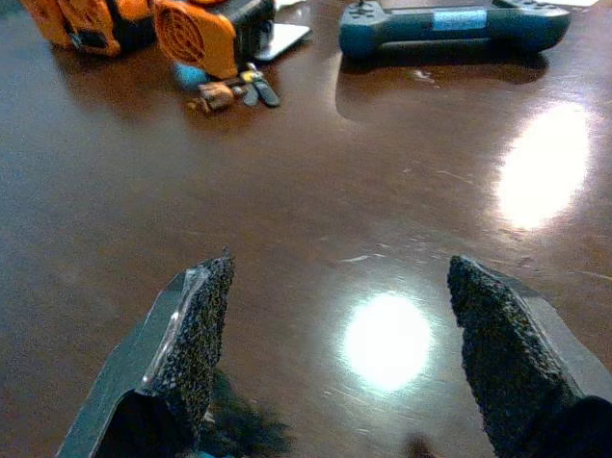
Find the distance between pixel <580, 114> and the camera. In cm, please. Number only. 26.7
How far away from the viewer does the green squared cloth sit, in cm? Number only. Not found.
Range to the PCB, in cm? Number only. Not in view.
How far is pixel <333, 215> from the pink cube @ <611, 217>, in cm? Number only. No pink cube visible.
